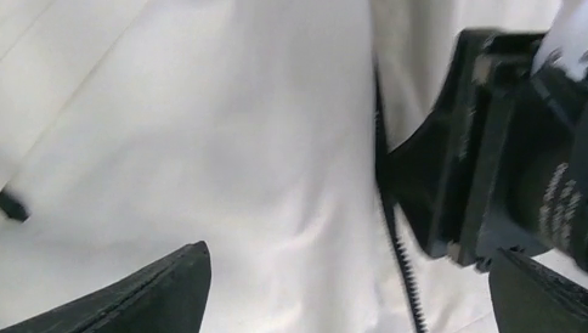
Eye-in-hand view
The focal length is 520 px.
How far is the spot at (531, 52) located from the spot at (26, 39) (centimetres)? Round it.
about 19 cm
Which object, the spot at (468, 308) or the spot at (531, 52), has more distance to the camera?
the spot at (468, 308)
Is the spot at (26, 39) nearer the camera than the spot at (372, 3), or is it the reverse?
the spot at (26, 39)
